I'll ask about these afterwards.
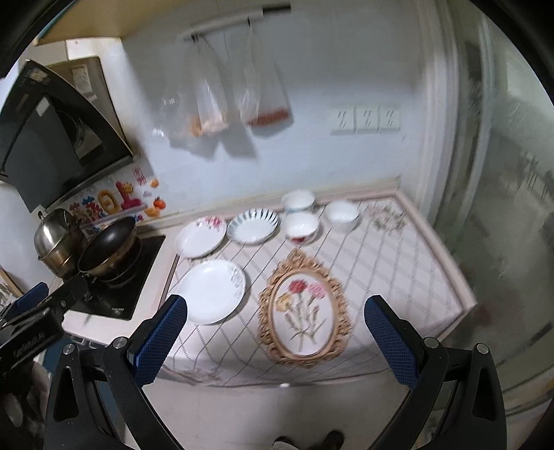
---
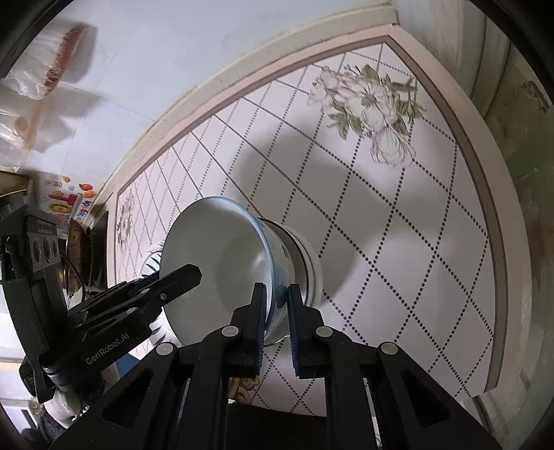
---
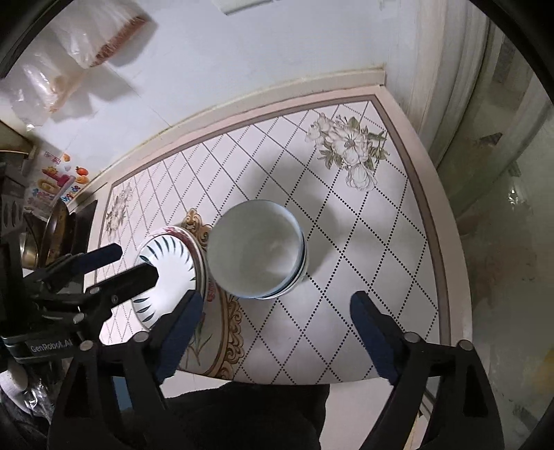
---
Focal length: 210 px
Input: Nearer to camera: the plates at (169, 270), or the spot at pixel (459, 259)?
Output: the spot at pixel (459, 259)
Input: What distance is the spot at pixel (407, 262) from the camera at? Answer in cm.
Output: approximately 25.9 centimetres
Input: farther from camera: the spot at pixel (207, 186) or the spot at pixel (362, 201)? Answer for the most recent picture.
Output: the spot at pixel (207, 186)
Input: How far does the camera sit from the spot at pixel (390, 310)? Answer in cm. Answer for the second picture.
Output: approximately 17.8 centimetres
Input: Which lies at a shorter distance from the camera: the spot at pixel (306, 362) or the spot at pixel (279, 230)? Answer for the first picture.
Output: the spot at pixel (306, 362)
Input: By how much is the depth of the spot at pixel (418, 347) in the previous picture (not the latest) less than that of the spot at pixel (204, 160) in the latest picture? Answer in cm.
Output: 27.8 centimetres
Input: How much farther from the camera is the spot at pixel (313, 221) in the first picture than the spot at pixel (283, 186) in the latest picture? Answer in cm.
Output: 27.9 centimetres
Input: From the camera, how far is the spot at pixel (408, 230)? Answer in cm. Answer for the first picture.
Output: approximately 58.7 centimetres
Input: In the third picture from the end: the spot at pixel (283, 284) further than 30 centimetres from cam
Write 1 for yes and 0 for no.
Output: 1
